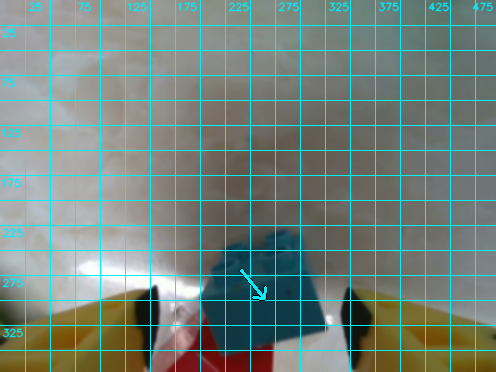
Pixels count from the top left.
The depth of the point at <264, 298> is 8.1 centimetres.
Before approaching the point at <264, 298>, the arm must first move 0.4 centimetres to the right and 1.1 centimetres up.
